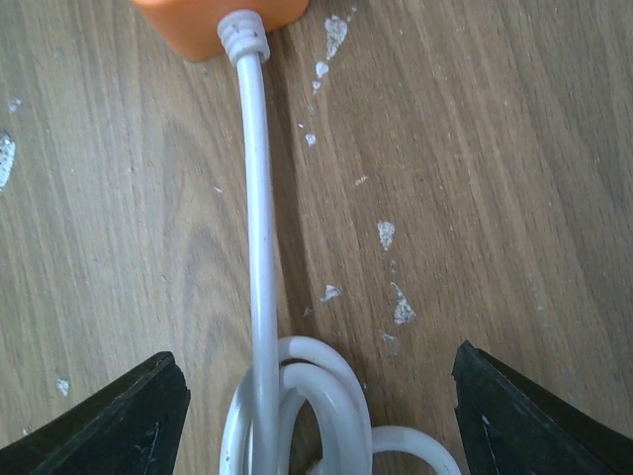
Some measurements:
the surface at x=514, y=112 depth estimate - 12.1 cm
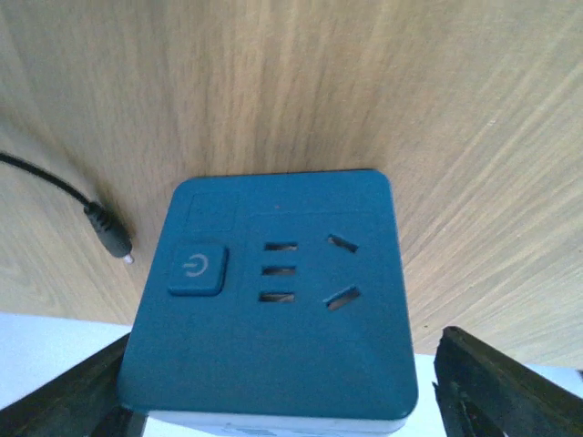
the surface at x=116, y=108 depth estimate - 8.4 cm
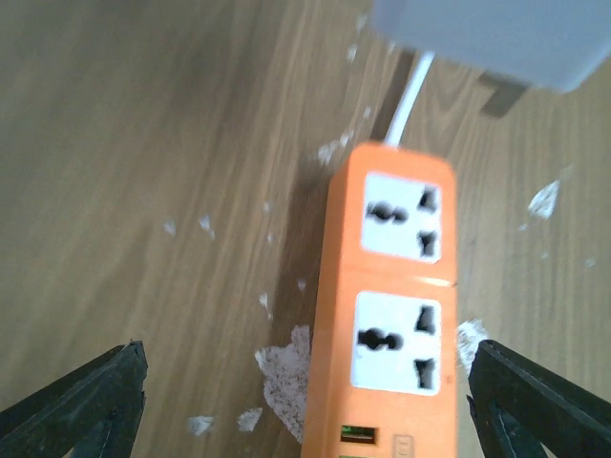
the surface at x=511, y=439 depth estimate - 8.0 cm
